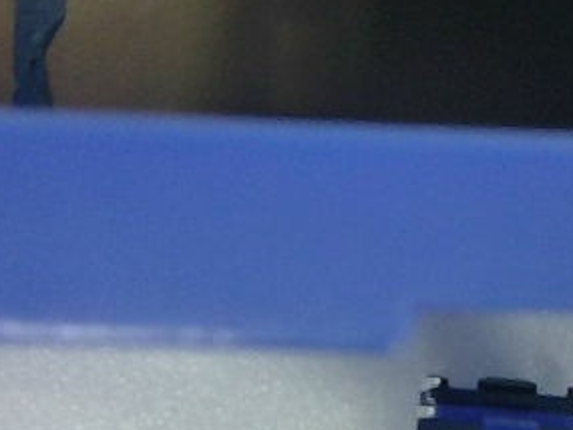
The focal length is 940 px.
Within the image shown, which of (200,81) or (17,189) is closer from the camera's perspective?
(17,189)

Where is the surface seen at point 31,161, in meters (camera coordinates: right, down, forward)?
(-0.016, -0.003, 0.061)

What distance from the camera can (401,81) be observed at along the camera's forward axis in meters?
0.195

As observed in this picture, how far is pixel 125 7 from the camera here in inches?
7.85

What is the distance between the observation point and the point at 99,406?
180 millimetres

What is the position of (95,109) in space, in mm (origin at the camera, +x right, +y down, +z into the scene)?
(-39, -22, 201)

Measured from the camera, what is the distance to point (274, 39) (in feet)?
0.646

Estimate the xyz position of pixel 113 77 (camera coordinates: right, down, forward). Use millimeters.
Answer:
(-35, -28, 201)

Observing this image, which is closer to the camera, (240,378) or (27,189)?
(27,189)

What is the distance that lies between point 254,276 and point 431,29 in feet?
0.471

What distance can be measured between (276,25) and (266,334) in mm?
144

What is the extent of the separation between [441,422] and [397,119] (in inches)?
2.91

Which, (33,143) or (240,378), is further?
(240,378)

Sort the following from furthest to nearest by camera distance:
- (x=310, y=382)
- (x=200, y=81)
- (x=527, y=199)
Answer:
(x=200, y=81), (x=310, y=382), (x=527, y=199)

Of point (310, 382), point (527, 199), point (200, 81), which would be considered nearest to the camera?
point (527, 199)

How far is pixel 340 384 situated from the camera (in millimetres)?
175

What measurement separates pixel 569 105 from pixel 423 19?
0.036 m

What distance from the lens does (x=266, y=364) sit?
0.176 m

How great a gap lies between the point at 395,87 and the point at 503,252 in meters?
0.140

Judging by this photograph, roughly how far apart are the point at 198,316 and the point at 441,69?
143mm

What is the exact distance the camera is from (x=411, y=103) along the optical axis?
195 millimetres

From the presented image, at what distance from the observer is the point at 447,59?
0.194m

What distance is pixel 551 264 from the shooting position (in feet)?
0.191
